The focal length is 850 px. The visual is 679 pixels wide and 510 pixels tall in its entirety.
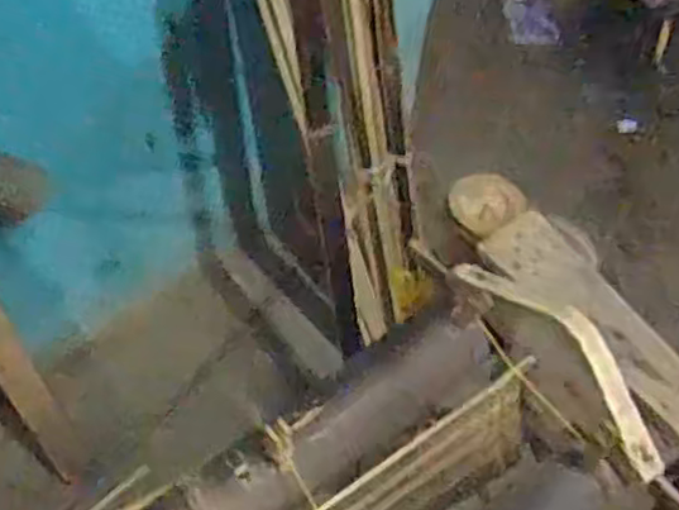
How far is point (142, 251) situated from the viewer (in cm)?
151.3

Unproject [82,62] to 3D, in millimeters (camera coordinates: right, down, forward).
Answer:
(-364, -273, 1184)

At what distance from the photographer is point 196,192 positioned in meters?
1.484

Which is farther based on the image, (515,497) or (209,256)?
(209,256)

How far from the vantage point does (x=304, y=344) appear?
1650mm

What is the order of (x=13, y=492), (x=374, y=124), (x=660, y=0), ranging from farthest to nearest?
(x=660, y=0) → (x=13, y=492) → (x=374, y=124)

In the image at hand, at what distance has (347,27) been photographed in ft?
3.359

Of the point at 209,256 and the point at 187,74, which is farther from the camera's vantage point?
the point at 209,256

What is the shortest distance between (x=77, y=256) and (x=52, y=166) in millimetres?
185

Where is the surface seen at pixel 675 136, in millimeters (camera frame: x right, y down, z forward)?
(722, -255, 1942)

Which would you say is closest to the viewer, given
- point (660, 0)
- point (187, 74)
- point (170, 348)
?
point (187, 74)

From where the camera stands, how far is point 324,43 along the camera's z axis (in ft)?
3.402

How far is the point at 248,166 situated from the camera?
150.7 cm

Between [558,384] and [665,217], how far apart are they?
4.751 feet

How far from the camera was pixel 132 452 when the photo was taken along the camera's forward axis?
5.066 feet

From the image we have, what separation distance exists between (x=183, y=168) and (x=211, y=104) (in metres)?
0.127

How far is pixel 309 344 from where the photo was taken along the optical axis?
1647mm

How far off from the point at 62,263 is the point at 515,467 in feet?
3.225

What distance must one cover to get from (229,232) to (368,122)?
55.8 centimetres

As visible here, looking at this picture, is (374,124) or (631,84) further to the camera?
(631,84)

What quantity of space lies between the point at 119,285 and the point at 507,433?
100.8 centimetres

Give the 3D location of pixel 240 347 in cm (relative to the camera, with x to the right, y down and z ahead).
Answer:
(-19.5, 18.2, 165.2)

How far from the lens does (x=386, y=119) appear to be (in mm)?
1134
